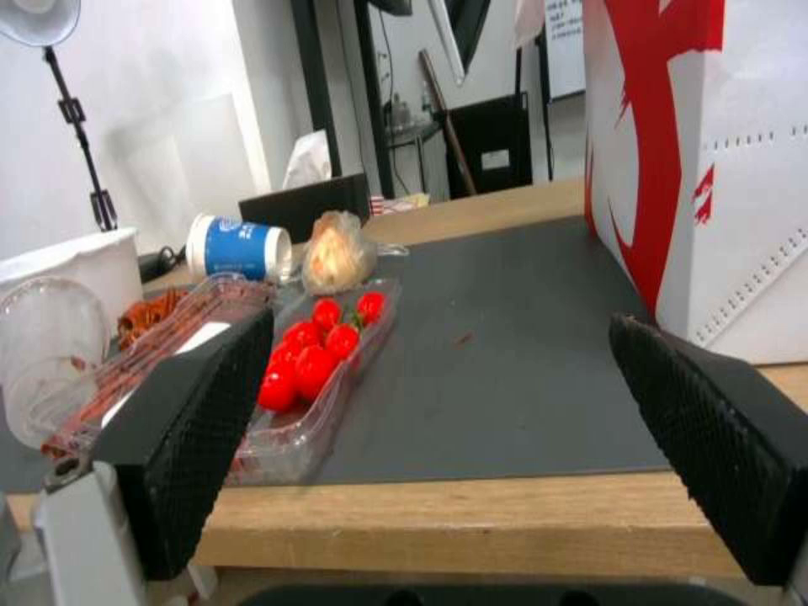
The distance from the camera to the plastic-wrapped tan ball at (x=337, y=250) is 48.3cm.
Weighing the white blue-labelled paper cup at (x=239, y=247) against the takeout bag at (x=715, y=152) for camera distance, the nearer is the takeout bag.
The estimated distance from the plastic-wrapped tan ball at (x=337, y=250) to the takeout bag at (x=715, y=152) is 36.5cm.
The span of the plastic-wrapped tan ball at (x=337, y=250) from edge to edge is 8.9cm.
